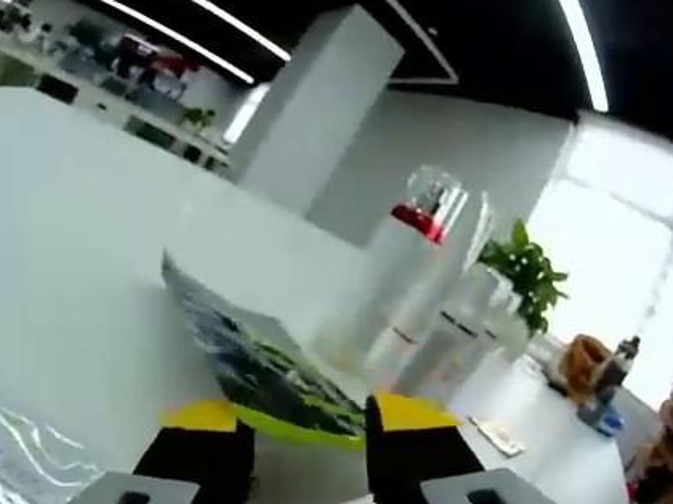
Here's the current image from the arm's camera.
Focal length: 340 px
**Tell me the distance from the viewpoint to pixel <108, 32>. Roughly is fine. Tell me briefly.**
It's 11 feet away.

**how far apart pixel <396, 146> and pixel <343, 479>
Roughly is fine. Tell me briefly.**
roughly 12 feet

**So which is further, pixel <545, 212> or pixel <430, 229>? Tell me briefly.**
I'd go with pixel <545, 212>.

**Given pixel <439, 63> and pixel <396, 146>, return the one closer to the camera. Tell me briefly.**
Pixel <439, 63> sits closer.

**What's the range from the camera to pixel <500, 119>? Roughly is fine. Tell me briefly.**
Looks like 9 feet.

